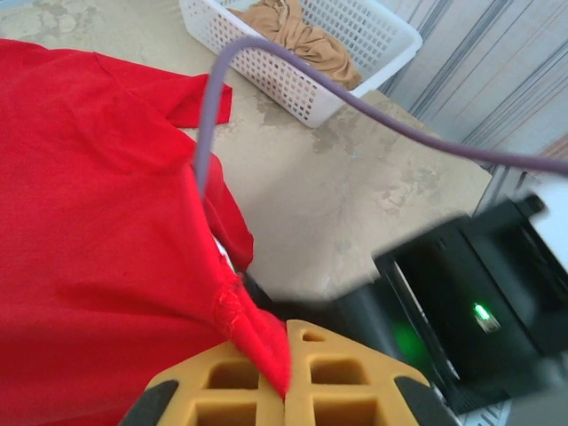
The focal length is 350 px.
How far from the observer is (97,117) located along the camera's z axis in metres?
0.422

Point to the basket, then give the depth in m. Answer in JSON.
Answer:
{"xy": [293, 80], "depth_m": 0.460}

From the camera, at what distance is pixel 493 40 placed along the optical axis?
0.537 m

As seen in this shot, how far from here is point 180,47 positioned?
0.547 meters

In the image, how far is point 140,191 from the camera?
0.397 metres

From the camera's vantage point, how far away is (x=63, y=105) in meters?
0.415

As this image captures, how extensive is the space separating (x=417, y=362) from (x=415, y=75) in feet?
2.065

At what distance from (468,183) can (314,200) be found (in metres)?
0.284

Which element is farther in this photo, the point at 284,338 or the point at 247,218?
the point at 247,218

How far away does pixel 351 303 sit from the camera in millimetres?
112

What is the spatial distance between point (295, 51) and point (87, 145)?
333mm

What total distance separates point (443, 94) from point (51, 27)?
0.647 meters

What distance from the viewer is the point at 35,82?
420mm

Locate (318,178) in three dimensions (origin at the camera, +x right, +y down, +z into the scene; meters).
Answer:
(0.053, -0.045, 0.484)

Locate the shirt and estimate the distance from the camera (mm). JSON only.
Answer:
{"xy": [90, 223], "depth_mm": 364}

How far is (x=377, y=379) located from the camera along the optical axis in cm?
6.3

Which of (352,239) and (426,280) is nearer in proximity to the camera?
(426,280)

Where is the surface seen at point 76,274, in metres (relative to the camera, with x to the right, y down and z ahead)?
(-0.197, 0.062, 0.331)

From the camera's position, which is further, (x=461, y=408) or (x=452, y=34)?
(x=452, y=34)
